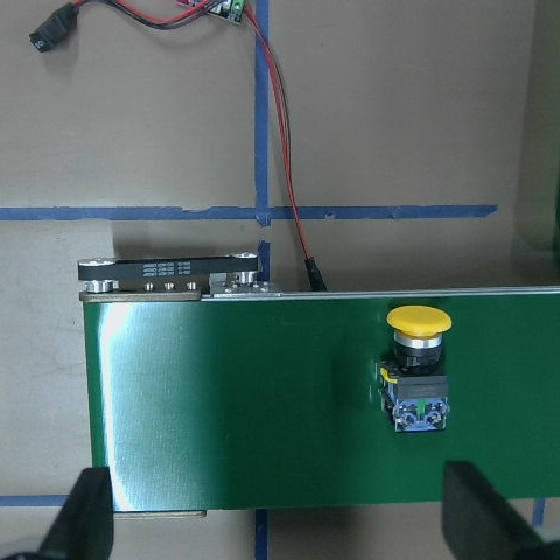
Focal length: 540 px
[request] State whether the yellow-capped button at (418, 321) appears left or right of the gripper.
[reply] right
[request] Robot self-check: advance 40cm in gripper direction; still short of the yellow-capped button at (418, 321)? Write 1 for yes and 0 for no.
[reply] 0
